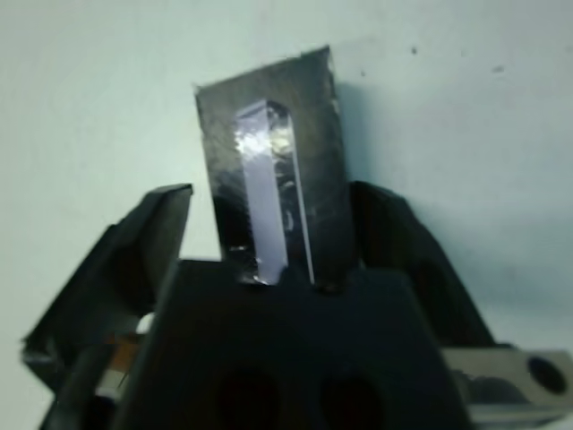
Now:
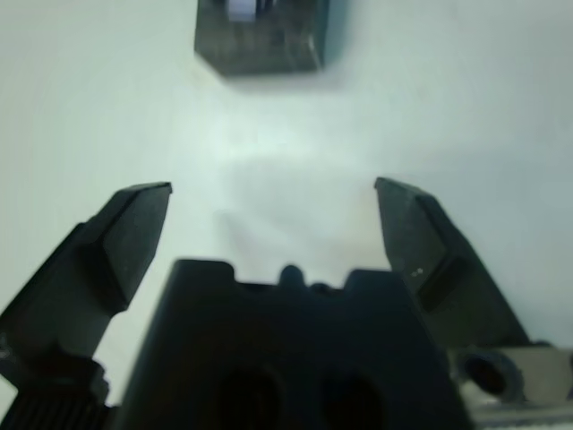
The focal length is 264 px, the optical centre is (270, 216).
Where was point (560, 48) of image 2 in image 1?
out of view
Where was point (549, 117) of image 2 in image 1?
out of view
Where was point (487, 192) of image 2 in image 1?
out of view
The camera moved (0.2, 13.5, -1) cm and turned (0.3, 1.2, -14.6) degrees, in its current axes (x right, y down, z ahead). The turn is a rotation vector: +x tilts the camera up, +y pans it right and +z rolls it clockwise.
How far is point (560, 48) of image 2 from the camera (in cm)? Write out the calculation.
In image 1: out of view, so can't triangulate
Depth by eye ≈ 10.0 cm
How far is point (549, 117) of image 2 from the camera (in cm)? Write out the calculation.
In image 1: out of view, so can't triangulate
Depth by eye ≈ 10.3 cm
